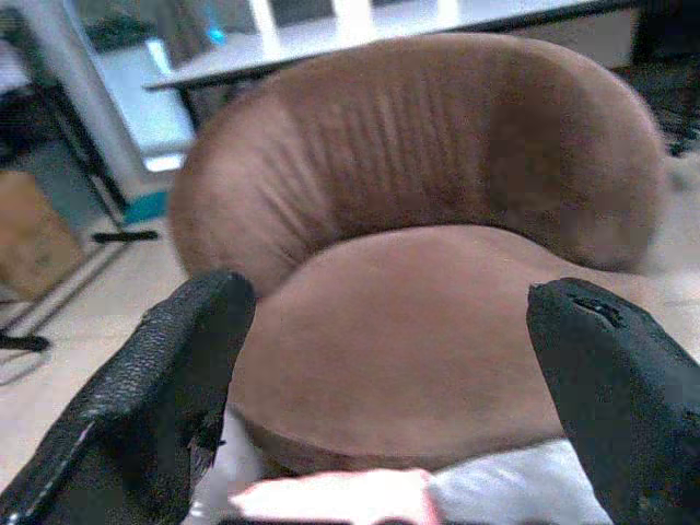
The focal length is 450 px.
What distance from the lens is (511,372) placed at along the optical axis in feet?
1.904

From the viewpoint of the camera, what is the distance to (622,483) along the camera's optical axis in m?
0.069

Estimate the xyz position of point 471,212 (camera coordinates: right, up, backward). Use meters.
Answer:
(0.238, 0.097, -0.888)

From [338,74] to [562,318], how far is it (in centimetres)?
86.6

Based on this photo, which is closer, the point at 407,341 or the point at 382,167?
the point at 407,341

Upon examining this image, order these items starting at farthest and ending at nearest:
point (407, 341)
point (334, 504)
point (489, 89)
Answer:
1. point (489, 89)
2. point (407, 341)
3. point (334, 504)

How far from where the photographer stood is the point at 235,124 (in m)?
0.832

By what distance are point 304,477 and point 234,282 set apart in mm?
629

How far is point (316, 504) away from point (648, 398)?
1.782 feet

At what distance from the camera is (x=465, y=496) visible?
19.31 inches

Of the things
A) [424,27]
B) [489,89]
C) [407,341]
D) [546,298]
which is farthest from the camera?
[424,27]

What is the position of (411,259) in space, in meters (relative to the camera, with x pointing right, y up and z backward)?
(0.108, 0.003, -0.815)

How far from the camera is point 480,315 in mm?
660

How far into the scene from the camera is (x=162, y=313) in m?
0.073

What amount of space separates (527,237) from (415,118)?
0.309m

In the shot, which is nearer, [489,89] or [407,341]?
[407,341]

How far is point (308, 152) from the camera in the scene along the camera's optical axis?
86.2 cm

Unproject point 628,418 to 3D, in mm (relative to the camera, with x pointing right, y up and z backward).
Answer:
(41, -24, -66)

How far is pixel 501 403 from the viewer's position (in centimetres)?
55.5

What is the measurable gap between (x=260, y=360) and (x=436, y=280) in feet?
1.029

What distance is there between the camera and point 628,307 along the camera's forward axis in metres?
0.084

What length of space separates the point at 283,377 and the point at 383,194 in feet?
1.367

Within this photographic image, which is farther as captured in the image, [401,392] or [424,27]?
[424,27]
